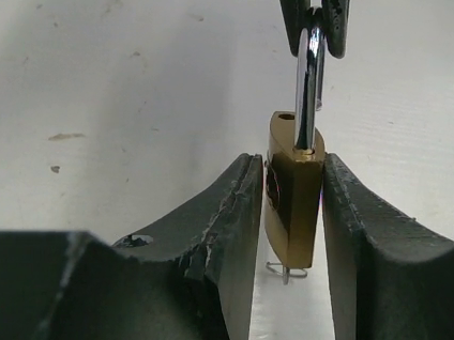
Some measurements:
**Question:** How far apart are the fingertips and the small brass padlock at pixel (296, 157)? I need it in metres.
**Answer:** approximately 0.021 m

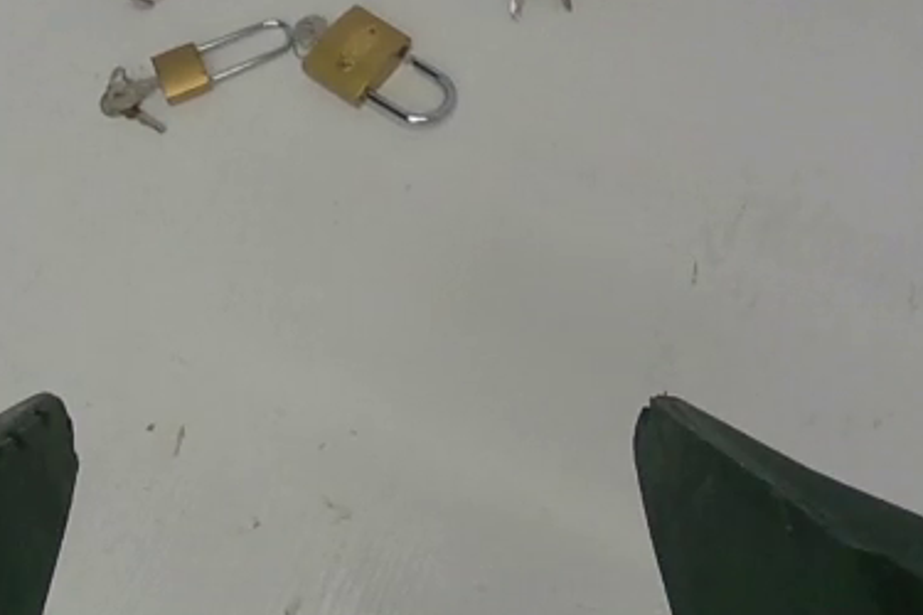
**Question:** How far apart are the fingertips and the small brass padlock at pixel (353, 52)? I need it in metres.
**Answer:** approximately 0.395 m

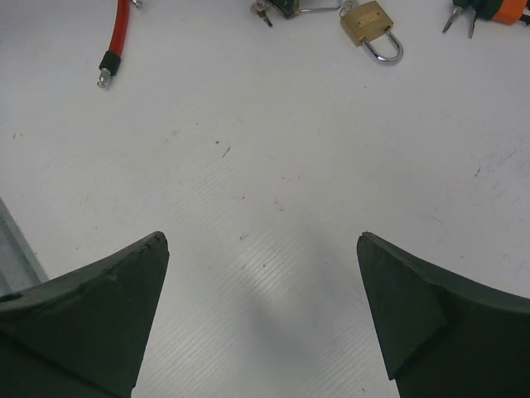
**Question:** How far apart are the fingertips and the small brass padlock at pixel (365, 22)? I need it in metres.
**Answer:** approximately 0.335 m

